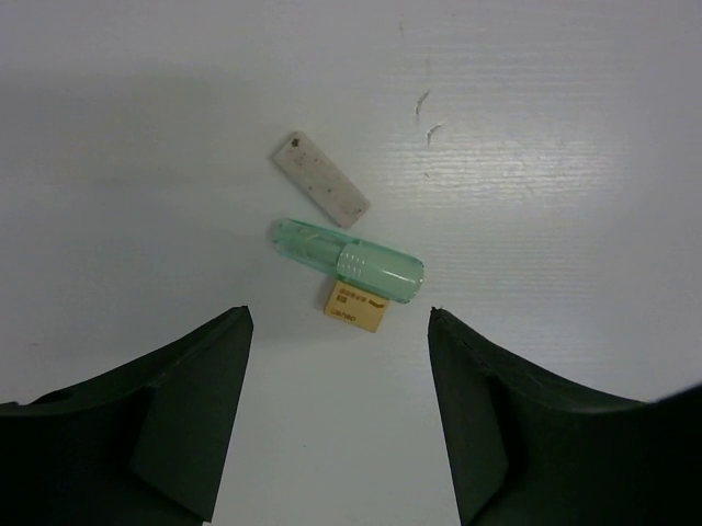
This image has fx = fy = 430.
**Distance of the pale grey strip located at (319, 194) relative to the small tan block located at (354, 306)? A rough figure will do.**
Approx. 6 cm

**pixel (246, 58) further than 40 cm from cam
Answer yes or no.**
No

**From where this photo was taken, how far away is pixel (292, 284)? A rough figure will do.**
Approx. 25 cm

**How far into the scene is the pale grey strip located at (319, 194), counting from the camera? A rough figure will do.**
Approx. 23 cm

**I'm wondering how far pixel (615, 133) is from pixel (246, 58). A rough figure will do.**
Approx. 21 cm

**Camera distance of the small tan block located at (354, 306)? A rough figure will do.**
Approx. 24 cm

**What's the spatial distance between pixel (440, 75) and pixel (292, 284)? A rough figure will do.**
Approx. 14 cm

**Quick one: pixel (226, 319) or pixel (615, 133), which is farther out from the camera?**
Pixel (615, 133)

